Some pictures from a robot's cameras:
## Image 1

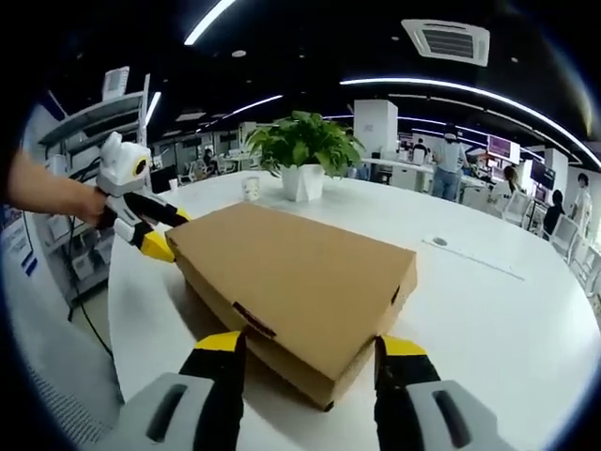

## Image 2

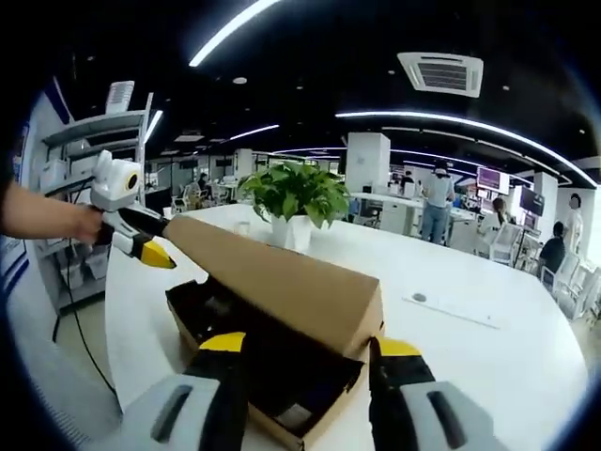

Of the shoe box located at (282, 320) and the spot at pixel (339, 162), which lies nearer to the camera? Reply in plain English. Pretty sure it's the shoe box located at (282, 320).
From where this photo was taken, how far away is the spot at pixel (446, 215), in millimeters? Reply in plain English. About 2236 mm.
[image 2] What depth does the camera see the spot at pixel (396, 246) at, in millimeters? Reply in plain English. I'd say 805 mm.
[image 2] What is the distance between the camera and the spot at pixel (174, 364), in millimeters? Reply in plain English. Somewhere near 213 mm.
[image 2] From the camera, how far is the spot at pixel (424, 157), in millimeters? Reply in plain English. It's roughly 5111 mm from the lens.
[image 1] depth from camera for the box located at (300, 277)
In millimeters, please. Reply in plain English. The box located at (300, 277) sits about 135 mm away.
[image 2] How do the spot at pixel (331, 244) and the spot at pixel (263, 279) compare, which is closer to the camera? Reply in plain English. the spot at pixel (263, 279)
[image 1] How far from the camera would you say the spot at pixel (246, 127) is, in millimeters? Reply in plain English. That's 5613 mm.
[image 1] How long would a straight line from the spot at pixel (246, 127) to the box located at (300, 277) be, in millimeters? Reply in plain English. It comes to 7085 mm.
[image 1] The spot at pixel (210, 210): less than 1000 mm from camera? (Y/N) Y.
